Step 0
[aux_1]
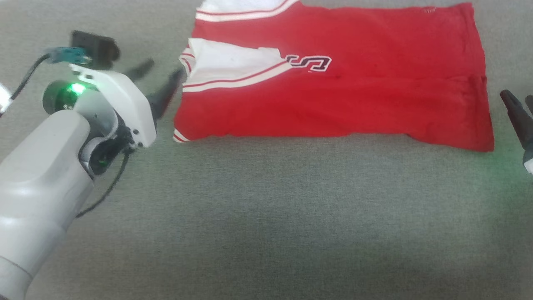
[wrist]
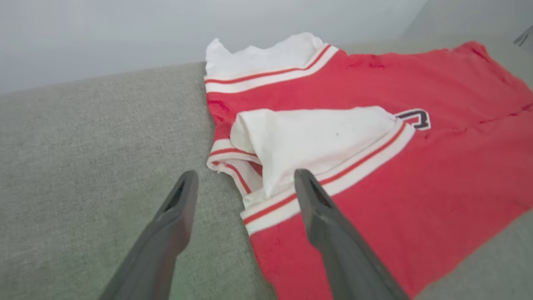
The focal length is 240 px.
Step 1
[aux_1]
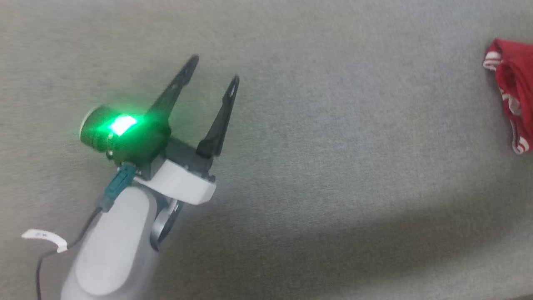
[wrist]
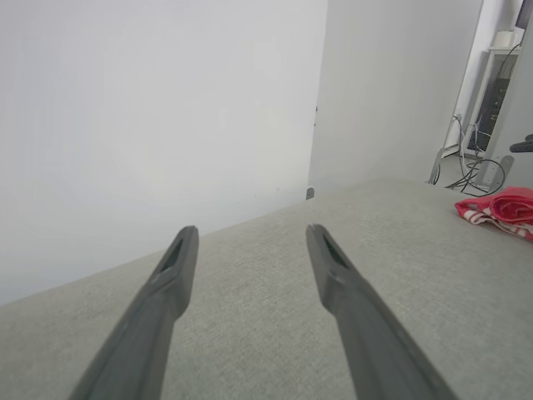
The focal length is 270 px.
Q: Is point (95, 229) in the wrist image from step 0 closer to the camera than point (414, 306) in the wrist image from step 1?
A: Yes
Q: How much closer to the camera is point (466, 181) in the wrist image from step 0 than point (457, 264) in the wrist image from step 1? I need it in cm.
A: 5.1 centimetres
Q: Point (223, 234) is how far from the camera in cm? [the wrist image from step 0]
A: 16.6 centimetres
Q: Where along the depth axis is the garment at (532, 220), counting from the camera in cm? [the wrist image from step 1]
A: 34.7 centimetres
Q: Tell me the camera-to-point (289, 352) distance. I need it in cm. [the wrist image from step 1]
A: 18.5 centimetres
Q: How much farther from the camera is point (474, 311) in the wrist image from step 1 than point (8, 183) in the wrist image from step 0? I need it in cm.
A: 6.7 centimetres
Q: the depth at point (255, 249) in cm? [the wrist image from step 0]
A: 16.5 centimetres
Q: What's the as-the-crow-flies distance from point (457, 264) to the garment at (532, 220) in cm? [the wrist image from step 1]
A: 17.3 centimetres
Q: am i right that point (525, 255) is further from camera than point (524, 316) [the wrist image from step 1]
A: Yes
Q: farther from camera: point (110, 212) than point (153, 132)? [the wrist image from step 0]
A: No
